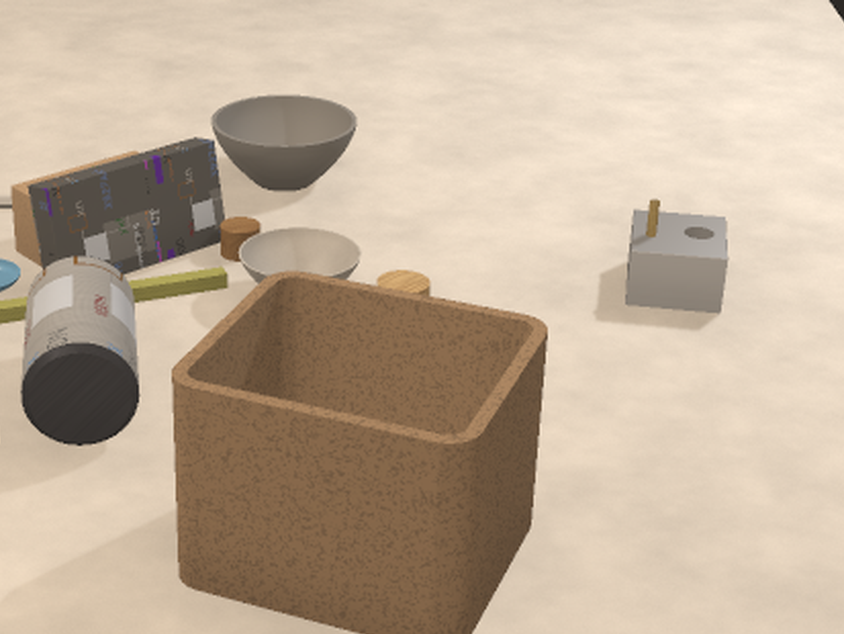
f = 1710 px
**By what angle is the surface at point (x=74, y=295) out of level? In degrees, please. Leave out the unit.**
3

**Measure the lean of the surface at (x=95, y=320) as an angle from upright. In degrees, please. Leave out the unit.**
72

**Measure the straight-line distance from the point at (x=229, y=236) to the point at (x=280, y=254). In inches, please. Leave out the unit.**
1.8

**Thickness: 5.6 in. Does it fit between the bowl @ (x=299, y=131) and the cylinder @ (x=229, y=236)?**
No

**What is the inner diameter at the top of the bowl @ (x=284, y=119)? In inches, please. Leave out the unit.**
4.1

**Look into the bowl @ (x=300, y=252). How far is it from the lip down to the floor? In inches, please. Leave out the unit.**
1.0

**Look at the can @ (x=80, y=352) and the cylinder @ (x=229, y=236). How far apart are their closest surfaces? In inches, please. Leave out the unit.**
5.5

